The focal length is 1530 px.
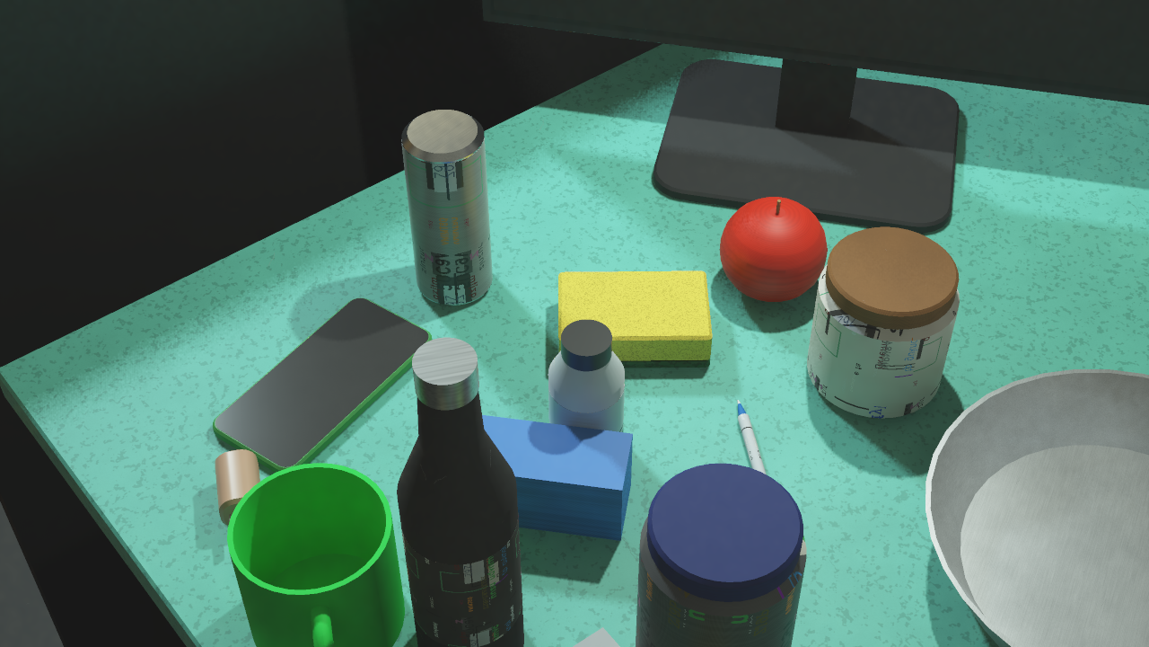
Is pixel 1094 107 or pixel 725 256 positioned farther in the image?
pixel 1094 107

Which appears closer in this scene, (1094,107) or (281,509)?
(281,509)

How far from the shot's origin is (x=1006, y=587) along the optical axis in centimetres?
88.2

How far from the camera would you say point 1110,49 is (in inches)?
41.44

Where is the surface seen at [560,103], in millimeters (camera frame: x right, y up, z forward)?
(-11, 174, 1213)

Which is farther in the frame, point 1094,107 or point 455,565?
point 1094,107

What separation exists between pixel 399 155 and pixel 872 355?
54.9 cm

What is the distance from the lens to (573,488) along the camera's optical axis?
0.884 m

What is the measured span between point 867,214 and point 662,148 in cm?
16.4

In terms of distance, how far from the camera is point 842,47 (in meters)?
1.099

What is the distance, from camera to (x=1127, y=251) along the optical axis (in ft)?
3.572

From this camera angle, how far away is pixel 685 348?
99.6 centimetres

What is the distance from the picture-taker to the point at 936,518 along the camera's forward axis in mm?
876

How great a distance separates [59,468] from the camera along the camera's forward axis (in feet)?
3.210

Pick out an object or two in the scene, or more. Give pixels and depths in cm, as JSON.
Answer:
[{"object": "jar", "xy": [883, 322], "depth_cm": 91.6}, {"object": "monitor", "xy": [814, 110], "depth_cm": 115.6}]

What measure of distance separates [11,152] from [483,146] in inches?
14.04

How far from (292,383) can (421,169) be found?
163 millimetres

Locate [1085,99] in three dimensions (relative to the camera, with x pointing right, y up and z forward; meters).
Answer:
(0.406, 0.178, 1.214)
